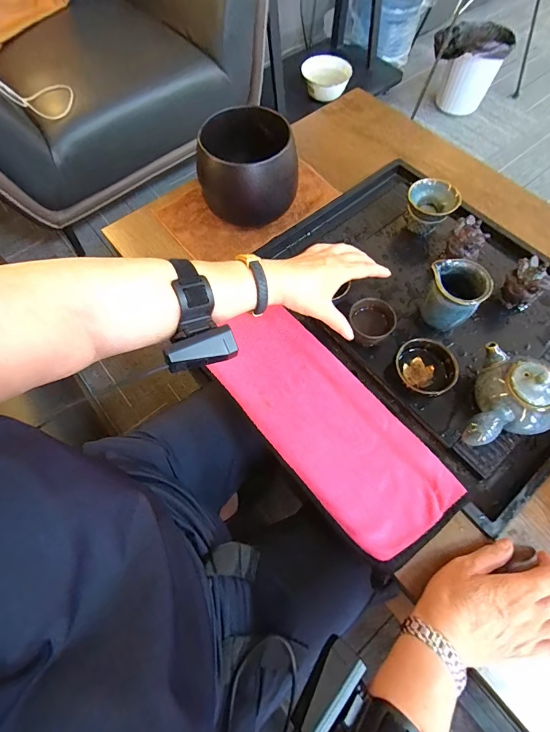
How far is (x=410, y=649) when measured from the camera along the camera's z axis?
30.5cm

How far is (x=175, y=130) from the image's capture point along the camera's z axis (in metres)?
1.095

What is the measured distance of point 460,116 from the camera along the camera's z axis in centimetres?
153.5

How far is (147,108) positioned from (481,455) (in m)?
1.214

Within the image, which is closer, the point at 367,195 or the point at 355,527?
the point at 355,527

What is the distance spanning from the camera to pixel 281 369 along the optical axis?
45.7 centimetres

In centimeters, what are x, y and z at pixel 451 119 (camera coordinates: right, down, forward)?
(76.3, -106.6, 150.2)

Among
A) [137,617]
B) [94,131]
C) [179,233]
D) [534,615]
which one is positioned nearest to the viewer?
[137,617]

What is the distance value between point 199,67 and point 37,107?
1.635 ft

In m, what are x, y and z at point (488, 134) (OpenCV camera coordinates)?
(0.914, -0.990, 1.484)

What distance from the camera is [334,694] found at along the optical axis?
0.920ft

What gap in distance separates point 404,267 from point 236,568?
0.470 m

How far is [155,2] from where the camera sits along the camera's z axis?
3.755 feet

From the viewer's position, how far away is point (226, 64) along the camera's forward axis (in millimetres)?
1089

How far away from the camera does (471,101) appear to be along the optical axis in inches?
59.12

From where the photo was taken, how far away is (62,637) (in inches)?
6.98

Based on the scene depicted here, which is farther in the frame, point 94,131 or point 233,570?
point 94,131

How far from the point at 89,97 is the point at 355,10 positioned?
4.271 feet

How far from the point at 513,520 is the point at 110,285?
475 millimetres

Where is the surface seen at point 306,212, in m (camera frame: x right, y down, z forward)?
(0.052, -0.254, 0.575)

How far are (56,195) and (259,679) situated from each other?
1.245m

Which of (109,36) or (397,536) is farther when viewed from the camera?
(109,36)

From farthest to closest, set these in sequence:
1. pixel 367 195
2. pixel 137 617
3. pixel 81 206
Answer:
pixel 81 206, pixel 367 195, pixel 137 617
